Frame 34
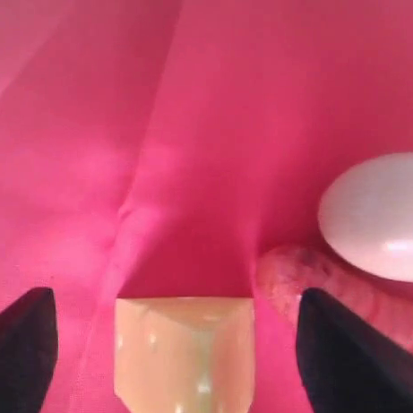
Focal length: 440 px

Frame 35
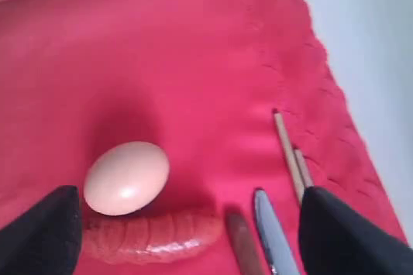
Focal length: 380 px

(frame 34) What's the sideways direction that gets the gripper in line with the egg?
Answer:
Right.
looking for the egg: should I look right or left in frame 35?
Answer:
Left.
